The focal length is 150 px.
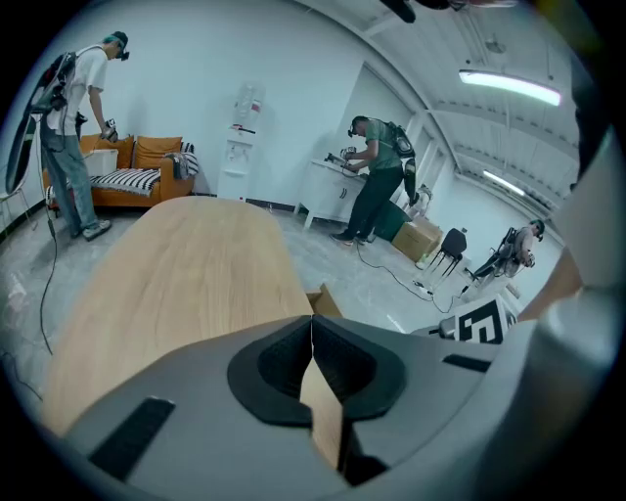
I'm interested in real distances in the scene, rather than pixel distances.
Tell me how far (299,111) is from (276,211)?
128.1 cm

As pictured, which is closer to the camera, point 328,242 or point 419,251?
point 328,242

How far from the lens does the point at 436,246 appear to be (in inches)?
88.34

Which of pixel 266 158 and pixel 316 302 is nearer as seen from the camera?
pixel 316 302

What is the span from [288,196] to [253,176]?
522mm

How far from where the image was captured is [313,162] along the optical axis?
1673 mm

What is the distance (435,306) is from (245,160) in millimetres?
2501

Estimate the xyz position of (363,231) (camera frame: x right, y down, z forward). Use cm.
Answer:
(73.4, -21.3, 200.5)

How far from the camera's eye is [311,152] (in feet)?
5.595

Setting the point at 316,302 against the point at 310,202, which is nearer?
the point at 316,302

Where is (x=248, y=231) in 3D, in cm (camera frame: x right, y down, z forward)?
(-20.9, -5.1, 47.2)

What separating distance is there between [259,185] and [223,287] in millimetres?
1723

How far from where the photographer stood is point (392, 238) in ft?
7.981

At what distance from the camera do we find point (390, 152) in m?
1.228

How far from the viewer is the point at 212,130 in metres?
1.121

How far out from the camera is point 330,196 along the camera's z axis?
5.457ft

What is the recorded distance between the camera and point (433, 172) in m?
3.012

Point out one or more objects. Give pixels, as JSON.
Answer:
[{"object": "orange sofa", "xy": [137, 162]}]
